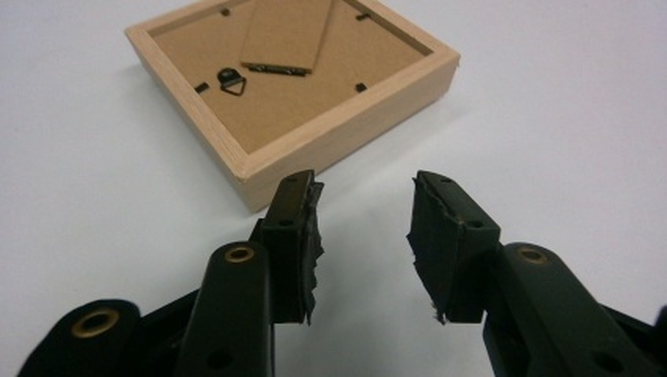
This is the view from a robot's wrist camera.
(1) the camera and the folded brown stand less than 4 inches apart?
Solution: No
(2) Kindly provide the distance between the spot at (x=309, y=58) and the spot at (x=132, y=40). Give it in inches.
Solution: 3.5
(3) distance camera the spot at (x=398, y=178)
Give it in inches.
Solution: 6.1
